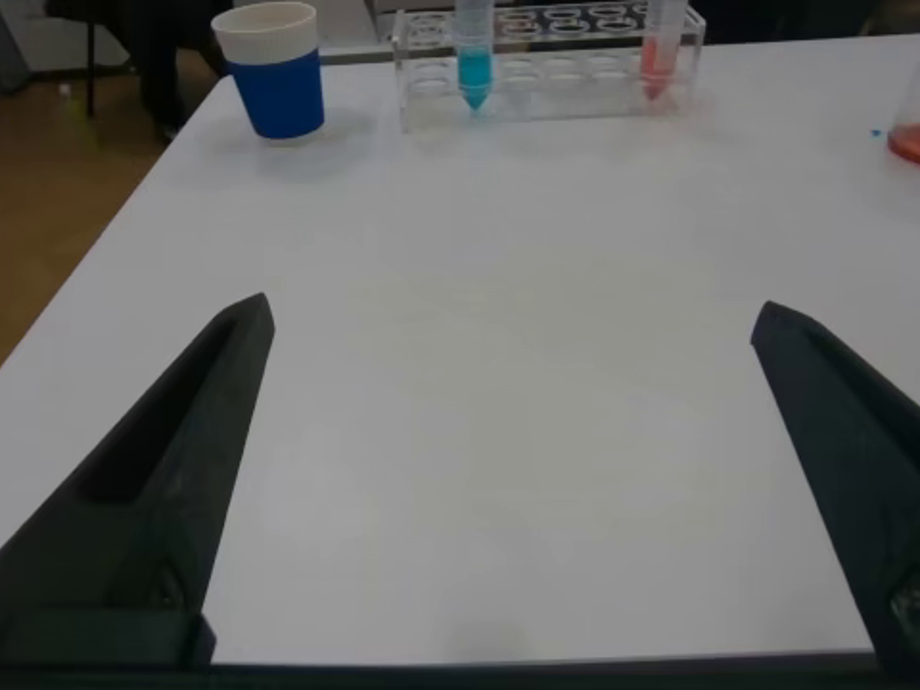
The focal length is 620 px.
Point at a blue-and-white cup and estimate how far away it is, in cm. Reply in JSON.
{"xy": [267, 35], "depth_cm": 43.4}
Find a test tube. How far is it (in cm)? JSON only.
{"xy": [658, 60], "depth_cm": 48.7}
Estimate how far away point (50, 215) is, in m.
1.875
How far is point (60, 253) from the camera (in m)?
1.709
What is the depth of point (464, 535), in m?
0.242
